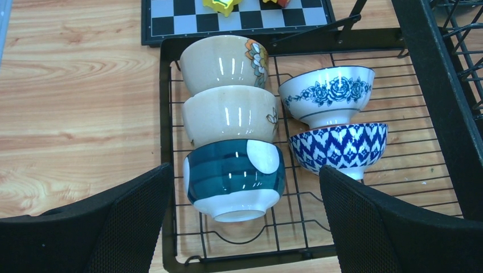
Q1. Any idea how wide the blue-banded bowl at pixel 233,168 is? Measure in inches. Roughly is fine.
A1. Around 4 in

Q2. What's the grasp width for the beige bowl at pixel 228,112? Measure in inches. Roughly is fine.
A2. Around 2 in

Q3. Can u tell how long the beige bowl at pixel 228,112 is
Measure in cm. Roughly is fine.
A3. Around 10 cm

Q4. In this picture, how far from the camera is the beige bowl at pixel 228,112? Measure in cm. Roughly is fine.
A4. Around 25 cm

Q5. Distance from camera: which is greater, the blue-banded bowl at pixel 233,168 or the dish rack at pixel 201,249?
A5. The dish rack

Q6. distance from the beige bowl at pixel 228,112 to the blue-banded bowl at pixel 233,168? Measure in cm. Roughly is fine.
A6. Around 6 cm

